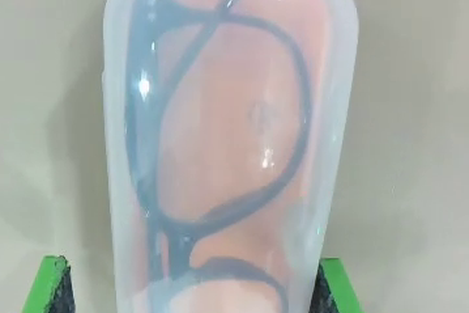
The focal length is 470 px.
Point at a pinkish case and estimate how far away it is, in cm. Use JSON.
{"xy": [229, 117], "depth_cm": 11.4}
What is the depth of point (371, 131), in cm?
14.4
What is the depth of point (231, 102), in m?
0.113
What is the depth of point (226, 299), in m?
0.128
